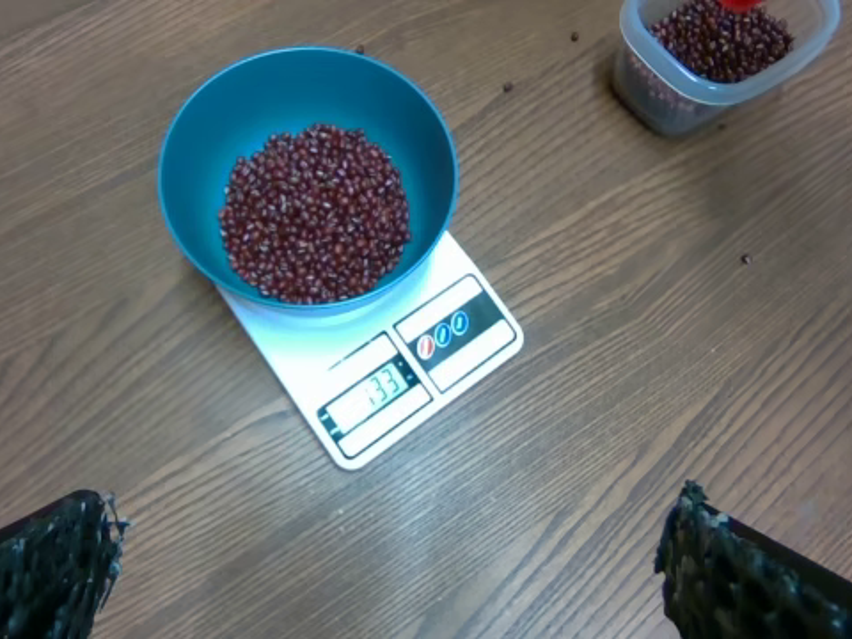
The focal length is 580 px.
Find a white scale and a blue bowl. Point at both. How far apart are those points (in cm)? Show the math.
White scale: at (375, 364), depth ≈ 37.5 cm
Blue bowl: at (288, 89), depth ≈ 36.6 cm
Offset across the image ≈ 18.4 cm
Depth offset = 37.5 − 36.6 = 0.9 cm
Straight-line distance = √(offset across the image² + depth offset²) = √(18.4² + 0.9²) = 18.4 cm
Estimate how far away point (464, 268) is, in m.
0.40
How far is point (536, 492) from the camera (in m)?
0.38
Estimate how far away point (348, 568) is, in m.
0.35
